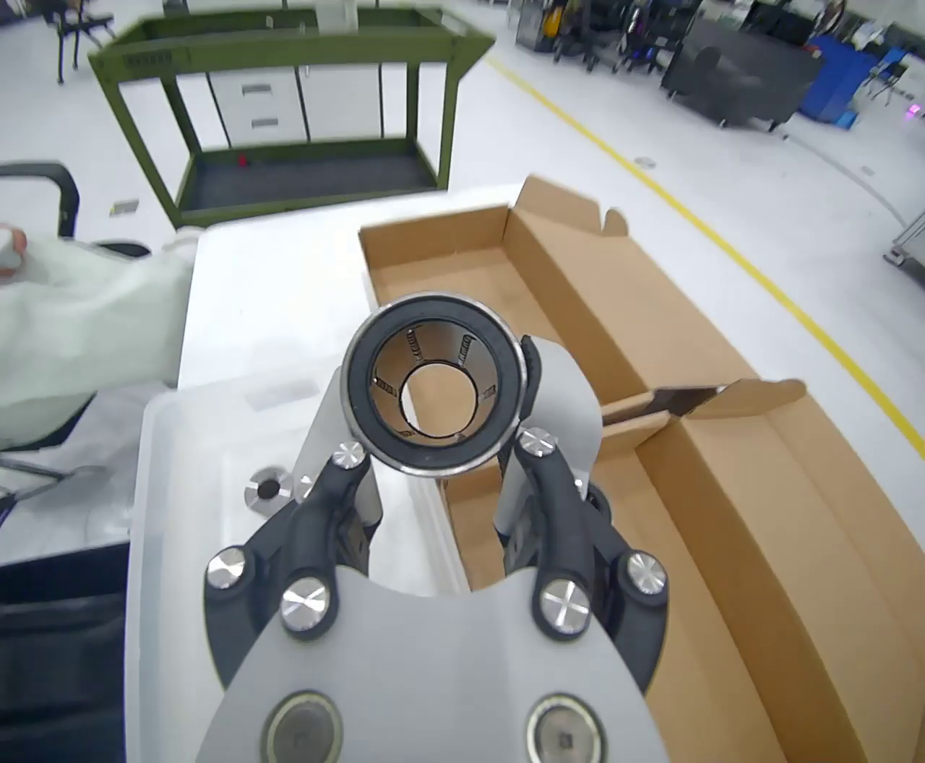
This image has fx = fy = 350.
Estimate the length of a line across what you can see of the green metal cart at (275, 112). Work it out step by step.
Actual size ≈ 64.4 cm
Edge pixels: (121, 127), (456, 95)
Apparent size = √((456 - 121)² + (127 - 95)²) = 337 px
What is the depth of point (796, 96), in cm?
251.3
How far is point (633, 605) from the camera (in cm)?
6.4
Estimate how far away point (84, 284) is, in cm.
40.1
